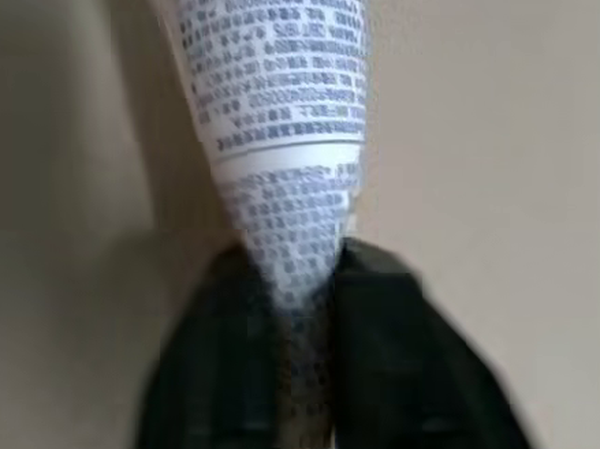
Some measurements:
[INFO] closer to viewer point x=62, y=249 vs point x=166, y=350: Point x=166, y=350
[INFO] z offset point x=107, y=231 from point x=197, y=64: 22mm
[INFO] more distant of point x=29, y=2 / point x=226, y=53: Point x=29, y=2
